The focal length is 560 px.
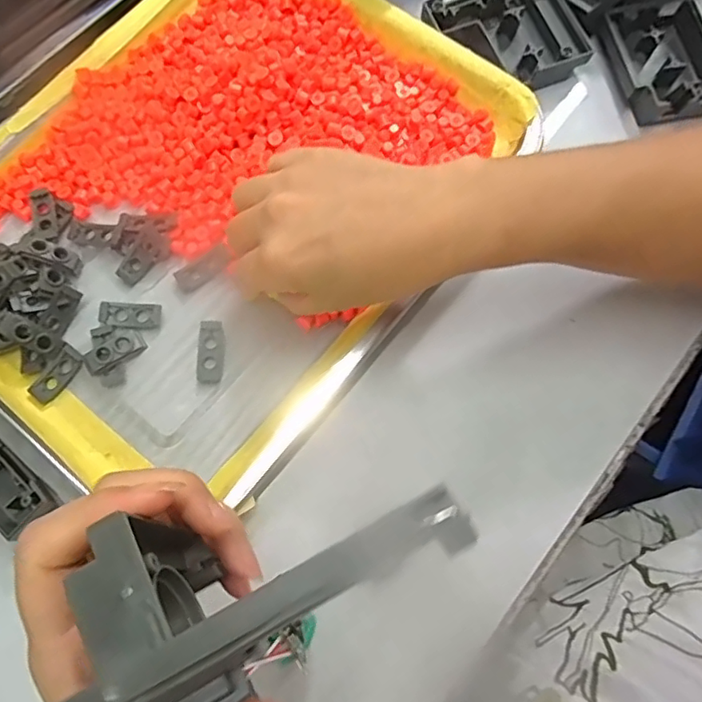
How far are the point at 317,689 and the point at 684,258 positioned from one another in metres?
0.284

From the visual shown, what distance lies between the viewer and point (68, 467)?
276 millimetres

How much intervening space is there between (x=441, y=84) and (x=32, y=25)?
0.875ft

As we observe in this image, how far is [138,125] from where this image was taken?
0.340 metres

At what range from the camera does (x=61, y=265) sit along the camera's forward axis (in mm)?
309

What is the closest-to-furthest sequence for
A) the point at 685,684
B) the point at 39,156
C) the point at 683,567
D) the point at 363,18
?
the point at 685,684, the point at 683,567, the point at 39,156, the point at 363,18

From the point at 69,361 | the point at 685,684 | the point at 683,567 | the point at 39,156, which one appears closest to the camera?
the point at 685,684

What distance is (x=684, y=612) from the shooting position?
9.47 inches

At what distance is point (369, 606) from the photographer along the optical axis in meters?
0.290

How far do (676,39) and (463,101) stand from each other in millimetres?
154

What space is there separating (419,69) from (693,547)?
307 millimetres

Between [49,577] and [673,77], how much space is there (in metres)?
0.435

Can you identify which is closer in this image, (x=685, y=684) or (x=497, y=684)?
(x=685, y=684)

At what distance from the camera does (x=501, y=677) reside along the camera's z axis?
0.276m

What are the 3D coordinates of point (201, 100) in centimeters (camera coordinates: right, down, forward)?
(-9.3, -15.2, 34.4)

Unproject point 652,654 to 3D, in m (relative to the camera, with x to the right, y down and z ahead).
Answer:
(0.121, 0.124, 0.236)

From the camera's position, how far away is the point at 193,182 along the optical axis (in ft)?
1.091

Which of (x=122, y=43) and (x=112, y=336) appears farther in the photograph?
(x=122, y=43)

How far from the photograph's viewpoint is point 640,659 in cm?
23.8

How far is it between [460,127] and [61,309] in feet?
0.861

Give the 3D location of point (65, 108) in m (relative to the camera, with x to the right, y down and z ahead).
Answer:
(-0.179, -0.151, 0.342)

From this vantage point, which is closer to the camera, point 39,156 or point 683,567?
point 683,567

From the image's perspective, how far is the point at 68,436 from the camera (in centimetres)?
29.1
